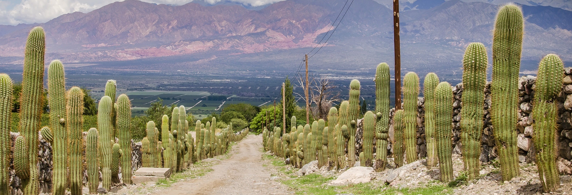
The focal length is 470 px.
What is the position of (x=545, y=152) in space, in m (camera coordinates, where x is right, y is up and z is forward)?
(3.99, -0.84, 7.45)

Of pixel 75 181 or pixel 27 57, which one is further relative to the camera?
pixel 75 181

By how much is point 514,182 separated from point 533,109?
1.55 m

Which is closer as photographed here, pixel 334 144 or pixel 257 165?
pixel 334 144

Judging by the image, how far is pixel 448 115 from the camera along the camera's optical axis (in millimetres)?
10093

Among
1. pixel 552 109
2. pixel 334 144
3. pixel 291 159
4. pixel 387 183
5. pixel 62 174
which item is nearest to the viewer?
pixel 552 109

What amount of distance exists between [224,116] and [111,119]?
62.4 meters

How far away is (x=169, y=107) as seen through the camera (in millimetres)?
67752

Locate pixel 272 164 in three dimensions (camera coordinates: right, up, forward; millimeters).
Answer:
(-751, -3602, 25422)

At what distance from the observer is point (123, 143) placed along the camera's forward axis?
12.9 m

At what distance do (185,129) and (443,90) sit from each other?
1260 centimetres

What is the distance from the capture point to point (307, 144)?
19682 millimetres

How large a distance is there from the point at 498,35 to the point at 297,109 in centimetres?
5724

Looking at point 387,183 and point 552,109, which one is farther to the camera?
point 387,183

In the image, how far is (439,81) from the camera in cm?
1179

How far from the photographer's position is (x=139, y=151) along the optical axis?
19507 mm

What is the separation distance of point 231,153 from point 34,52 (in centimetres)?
2769

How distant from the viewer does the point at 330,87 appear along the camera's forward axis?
39509mm

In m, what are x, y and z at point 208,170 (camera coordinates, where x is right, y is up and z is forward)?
(-3.33, -3.14, 20.08)

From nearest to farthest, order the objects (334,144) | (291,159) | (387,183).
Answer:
(387,183) → (334,144) → (291,159)

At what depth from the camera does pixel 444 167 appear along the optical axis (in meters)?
10.1

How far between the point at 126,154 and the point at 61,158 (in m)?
3.55

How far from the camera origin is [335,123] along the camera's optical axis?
1682cm
